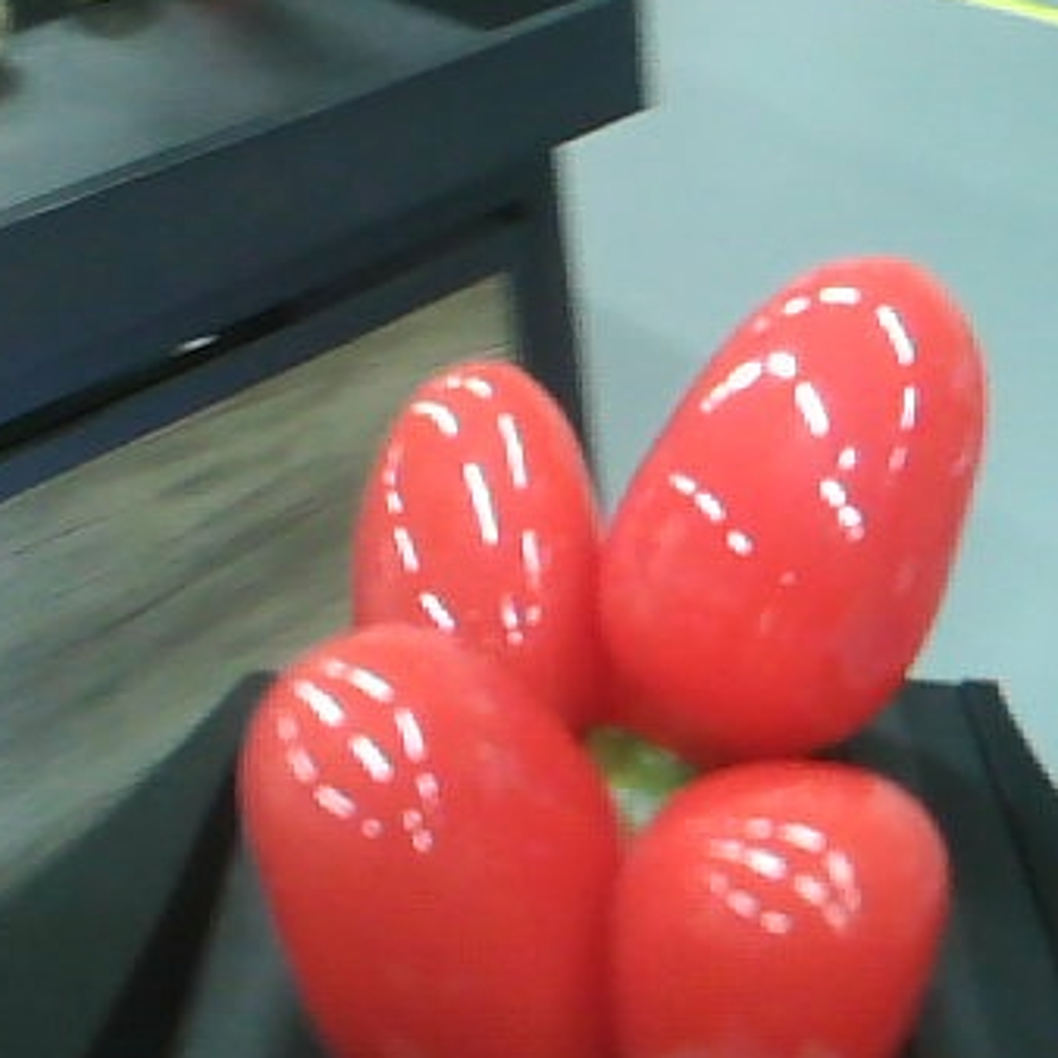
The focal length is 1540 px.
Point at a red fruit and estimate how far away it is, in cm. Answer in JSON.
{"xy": [427, 815], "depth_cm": 8.3}
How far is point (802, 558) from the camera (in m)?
0.100
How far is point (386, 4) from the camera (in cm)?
139.6
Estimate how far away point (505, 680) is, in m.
0.092
